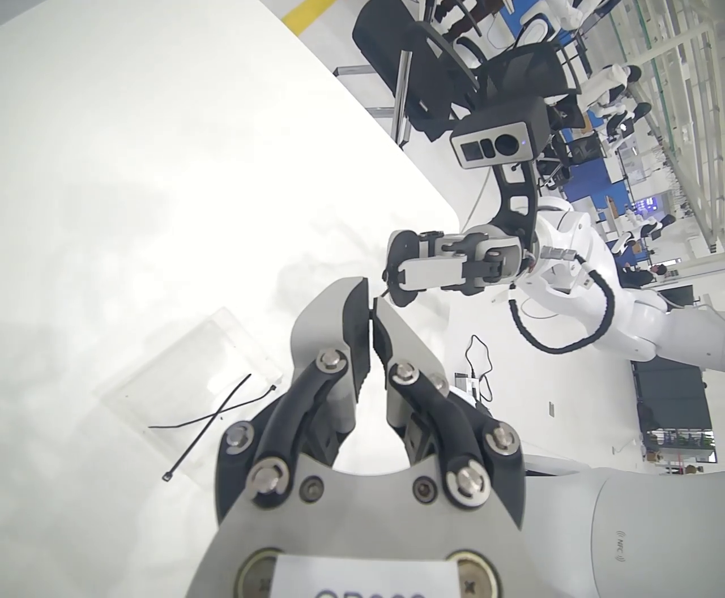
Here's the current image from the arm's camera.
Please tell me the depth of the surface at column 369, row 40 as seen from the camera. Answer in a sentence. Seen from the camera, the surface at column 369, row 40 lies at a depth of 0.756 metres.
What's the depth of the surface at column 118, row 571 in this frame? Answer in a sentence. The camera is separated from the surface at column 118, row 571 by 0.158 metres.
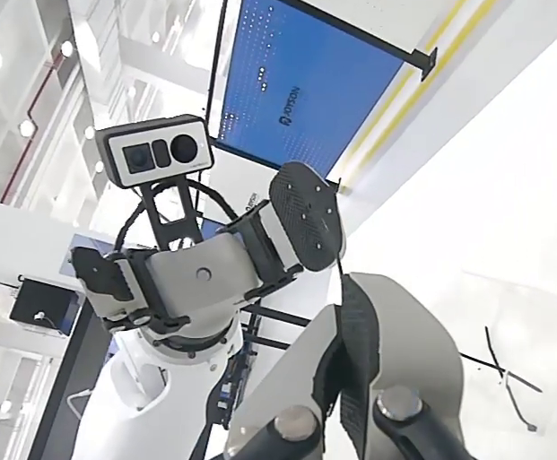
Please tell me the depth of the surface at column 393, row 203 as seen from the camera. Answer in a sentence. Seen from the camera, the surface at column 393, row 203 lies at a depth of 0.632 metres.
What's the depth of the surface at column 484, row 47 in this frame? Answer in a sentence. The camera is separated from the surface at column 484, row 47 by 1.841 metres.
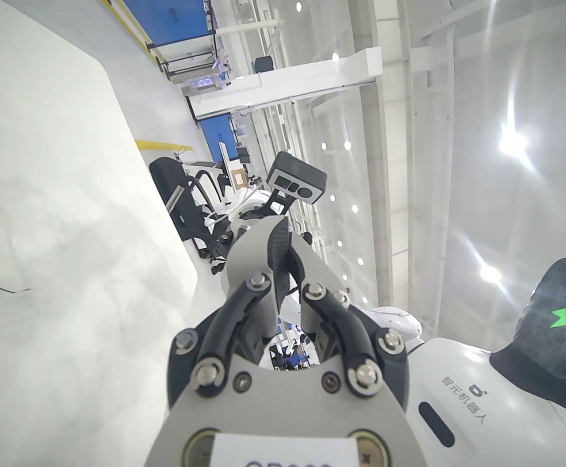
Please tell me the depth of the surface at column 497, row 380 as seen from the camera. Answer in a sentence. Seen from the camera, the surface at column 497, row 380 lies at a depth of 0.310 metres.
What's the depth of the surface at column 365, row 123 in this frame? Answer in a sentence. The camera is separated from the surface at column 365, row 123 by 4.189 metres.
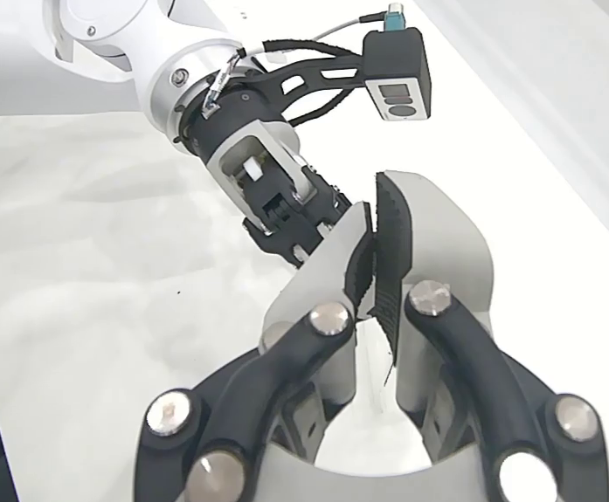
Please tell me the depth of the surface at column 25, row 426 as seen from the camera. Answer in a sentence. Seen from the camera, the surface at column 25, row 426 lies at a depth of 0.370 metres.
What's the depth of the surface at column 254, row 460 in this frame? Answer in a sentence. The camera is separated from the surface at column 254, row 460 by 0.069 metres.
